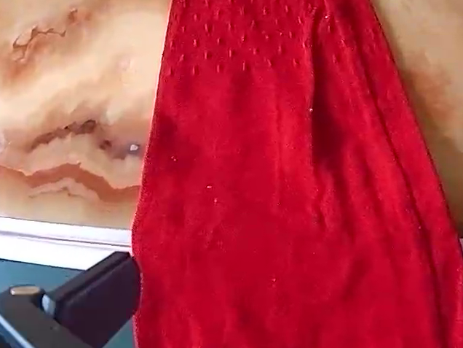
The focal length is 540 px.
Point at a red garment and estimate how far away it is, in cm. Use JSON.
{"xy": [296, 246], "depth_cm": 19.5}
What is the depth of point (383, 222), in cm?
19.8
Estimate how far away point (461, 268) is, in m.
0.184
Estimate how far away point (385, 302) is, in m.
0.181
